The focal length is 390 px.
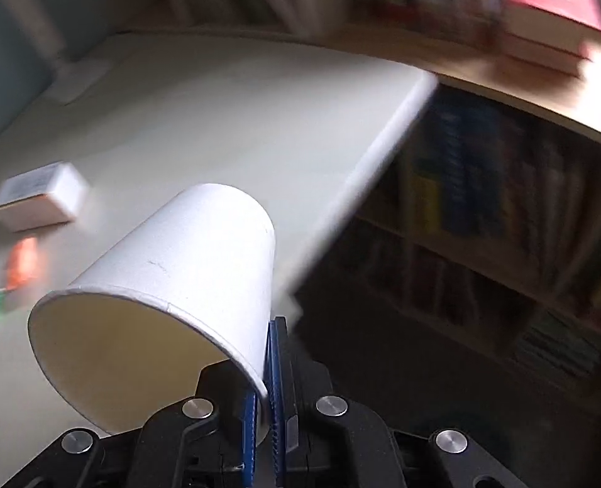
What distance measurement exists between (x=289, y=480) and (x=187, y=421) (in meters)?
0.024

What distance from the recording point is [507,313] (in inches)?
36.21

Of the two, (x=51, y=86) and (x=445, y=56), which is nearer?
(x=445, y=56)

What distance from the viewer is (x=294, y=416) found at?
0.258 feet

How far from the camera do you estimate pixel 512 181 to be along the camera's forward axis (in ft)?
1.732

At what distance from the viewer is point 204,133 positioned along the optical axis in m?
0.379

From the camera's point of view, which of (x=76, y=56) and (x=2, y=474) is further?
(x=76, y=56)

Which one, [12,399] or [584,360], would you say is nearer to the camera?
[12,399]

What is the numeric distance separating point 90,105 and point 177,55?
15.5 cm

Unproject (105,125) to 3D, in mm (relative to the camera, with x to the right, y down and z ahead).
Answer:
(-255, -158, 446)

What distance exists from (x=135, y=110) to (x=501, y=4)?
0.473m

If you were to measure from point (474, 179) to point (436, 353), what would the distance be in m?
0.534

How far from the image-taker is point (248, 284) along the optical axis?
0.111 metres

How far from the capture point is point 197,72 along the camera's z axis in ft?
1.503

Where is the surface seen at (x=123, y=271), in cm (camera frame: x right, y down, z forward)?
(-4.3, 0.7, 8.6)

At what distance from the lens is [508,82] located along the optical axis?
0.349m

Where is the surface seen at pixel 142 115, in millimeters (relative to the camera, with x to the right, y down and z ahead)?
(-195, -160, 433)

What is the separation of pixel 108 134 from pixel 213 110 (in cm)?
15.0

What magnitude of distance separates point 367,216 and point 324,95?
38.8 centimetres

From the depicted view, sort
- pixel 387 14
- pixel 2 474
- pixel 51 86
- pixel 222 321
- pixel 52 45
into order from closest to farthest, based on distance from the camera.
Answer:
pixel 222 321
pixel 2 474
pixel 387 14
pixel 52 45
pixel 51 86

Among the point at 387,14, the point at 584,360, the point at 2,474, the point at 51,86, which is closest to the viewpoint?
the point at 2,474

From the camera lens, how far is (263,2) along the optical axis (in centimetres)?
45.7

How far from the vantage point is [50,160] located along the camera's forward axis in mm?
441
